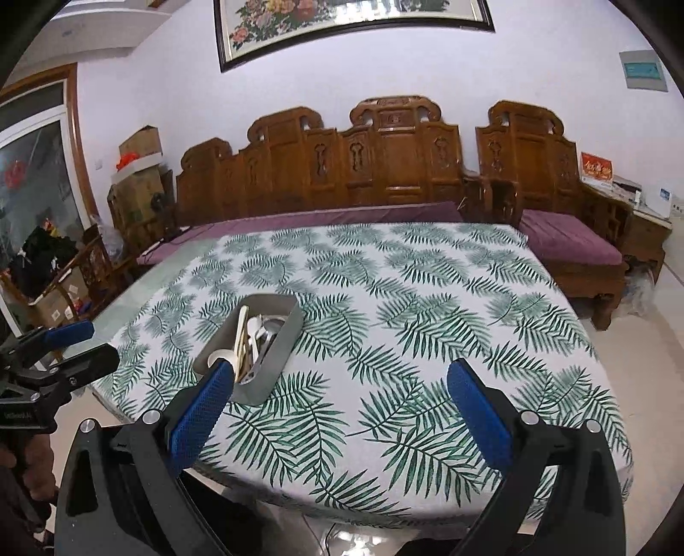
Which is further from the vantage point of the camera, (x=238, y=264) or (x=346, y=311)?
(x=238, y=264)

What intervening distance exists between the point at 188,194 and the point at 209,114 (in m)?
0.674

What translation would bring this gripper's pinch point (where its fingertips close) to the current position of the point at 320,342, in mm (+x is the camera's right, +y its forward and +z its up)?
(-35, 312, -55)

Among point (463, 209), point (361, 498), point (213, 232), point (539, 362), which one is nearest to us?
point (361, 498)

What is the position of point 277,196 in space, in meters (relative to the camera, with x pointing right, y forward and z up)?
(-0.410, 1.601, 0.596)

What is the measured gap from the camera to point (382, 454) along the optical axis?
262 millimetres

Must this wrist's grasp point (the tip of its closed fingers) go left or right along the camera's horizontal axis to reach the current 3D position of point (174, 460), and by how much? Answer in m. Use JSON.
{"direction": "left", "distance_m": 0.054}

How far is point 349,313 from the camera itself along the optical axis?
499 millimetres

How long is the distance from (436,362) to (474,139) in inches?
56.41

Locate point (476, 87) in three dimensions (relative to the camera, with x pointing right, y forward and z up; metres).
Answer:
(0.778, 1.027, 1.157)

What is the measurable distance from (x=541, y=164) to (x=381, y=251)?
1284mm

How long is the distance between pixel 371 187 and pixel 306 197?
40.8 cm

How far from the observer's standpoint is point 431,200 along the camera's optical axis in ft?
4.450

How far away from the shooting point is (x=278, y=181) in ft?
5.144

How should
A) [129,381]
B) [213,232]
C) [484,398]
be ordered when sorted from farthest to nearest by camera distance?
1. [213,232]
2. [129,381]
3. [484,398]

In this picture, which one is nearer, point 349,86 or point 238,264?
point 238,264

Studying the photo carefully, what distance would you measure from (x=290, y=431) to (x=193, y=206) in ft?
6.750

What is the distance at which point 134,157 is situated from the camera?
147.1cm

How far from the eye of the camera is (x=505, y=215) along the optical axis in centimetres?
88.3

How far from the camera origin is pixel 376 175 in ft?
4.601

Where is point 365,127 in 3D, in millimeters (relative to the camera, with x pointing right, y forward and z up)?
(144, 1323, 934)

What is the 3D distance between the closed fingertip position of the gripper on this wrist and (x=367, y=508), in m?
0.216

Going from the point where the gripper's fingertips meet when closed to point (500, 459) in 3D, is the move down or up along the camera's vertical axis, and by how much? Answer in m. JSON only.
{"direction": "down", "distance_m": 0.020}

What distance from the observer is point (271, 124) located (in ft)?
4.692

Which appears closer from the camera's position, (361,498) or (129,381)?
(361,498)

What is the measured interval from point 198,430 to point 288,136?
172.6 centimetres

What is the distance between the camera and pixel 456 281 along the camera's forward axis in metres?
0.532
